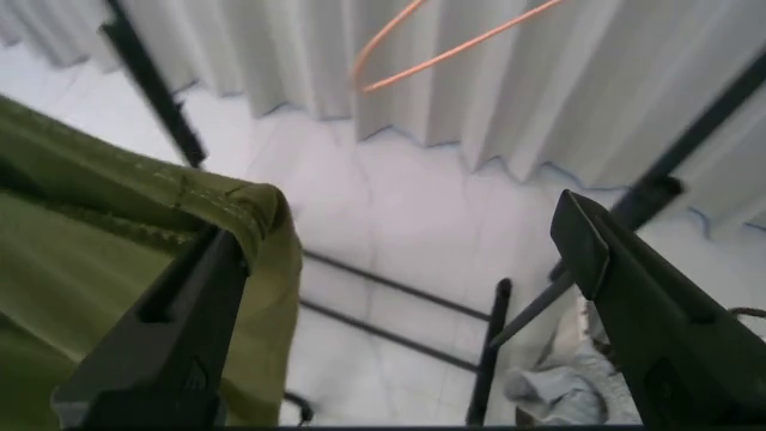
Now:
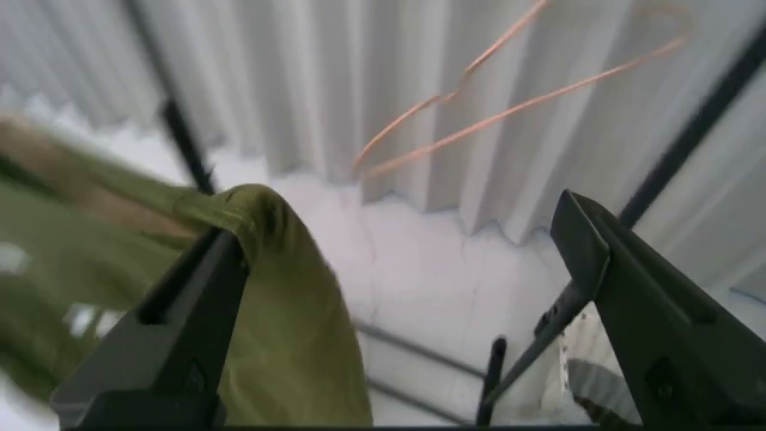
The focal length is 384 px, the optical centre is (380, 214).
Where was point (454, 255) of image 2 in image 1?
[456, 195]
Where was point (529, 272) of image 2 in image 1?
[535, 210]
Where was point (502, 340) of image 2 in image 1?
[507, 282]
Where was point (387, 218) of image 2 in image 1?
[383, 157]
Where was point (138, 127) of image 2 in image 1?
[103, 65]
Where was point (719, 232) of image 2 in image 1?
[745, 162]
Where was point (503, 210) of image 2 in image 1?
[509, 144]
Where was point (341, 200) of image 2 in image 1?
[333, 138]
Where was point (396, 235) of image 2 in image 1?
[394, 175]
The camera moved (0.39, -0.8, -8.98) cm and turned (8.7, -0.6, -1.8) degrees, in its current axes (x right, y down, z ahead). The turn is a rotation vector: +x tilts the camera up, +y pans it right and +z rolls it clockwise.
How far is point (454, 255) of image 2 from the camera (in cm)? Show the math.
Match in image 1: (456, 195)
Lens distortion: small
Corrected for the turn = (456, 195) rotated by (-8.7, 0.6, 1.8) degrees = (460, 256)
Disparity in x = 460 − 454 = 6 px, too small to triangulate
Depth ≈ 137.8 cm
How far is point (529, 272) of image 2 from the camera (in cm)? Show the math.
Match in image 1: (535, 210)
Lens distortion: small
Corrected for the turn = (535, 210) rotated by (-8.7, 0.6, 1.8) degrees = (541, 274)
Disparity in x = 541 − 529 = 12 px
Pixels from centre = 541 − 380 = 161 px
Depth = (focal length × move right − pixels from centre × move ahead) ÷ disparity = (384 × 0.39 − 161 × (-8.98)) ÷ 12 = (149.76 − (-1445.78)) ÷ 12 = 1595.54 ÷ 12 = 133.0 cm
